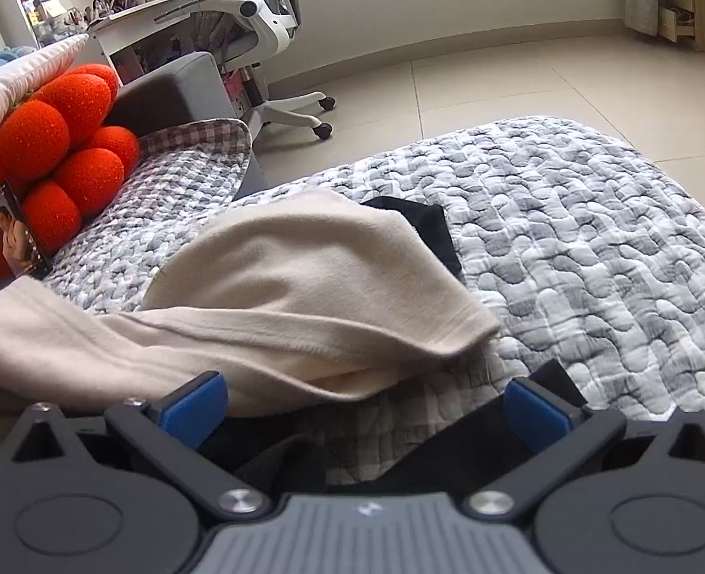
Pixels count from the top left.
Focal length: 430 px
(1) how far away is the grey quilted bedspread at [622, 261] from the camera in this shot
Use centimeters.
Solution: 22.2 centimeters
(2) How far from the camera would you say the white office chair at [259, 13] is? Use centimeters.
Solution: 113.5 centimeters
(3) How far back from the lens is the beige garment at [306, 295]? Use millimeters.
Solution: 203 millimeters
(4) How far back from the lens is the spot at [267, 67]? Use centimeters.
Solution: 209.9 centimeters
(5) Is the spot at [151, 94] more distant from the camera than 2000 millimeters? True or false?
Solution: false
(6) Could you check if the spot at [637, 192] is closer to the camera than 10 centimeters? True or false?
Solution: false
